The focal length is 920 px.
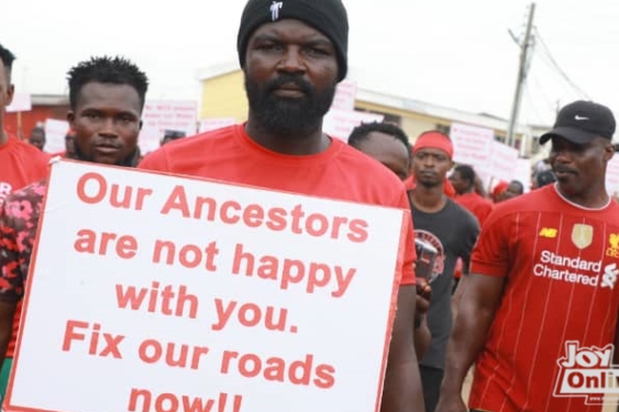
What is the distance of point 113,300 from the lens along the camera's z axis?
1971 mm

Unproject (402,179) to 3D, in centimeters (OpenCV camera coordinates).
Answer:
(49, -14, 474)

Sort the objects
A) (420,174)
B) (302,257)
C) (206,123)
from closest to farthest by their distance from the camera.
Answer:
(302,257) → (420,174) → (206,123)

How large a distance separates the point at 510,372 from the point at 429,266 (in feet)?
3.27

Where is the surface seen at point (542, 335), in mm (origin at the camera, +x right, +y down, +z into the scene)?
(1004, 559, 3907)

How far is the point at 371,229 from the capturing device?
2015 millimetres

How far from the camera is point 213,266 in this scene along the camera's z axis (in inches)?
77.9

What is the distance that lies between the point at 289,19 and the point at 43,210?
2.37 feet

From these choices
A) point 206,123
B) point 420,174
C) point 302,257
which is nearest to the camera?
point 302,257

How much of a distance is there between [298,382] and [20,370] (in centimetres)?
58

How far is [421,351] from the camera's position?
3733 mm

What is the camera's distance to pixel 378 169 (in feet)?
7.81

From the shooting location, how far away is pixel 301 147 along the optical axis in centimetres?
229

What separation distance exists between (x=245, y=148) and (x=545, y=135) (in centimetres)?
215

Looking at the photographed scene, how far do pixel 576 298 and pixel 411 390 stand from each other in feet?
5.91

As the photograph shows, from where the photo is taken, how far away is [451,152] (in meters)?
5.57

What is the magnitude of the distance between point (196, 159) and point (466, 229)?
3.30 metres

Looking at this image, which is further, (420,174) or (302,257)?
(420,174)

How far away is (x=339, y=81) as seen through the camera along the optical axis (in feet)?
7.74

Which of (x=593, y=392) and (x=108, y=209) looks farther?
(x=593, y=392)

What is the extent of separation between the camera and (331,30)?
223cm

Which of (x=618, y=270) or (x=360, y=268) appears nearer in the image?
(x=360, y=268)

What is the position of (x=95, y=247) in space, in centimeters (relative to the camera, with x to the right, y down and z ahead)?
(-46, 9, 199)
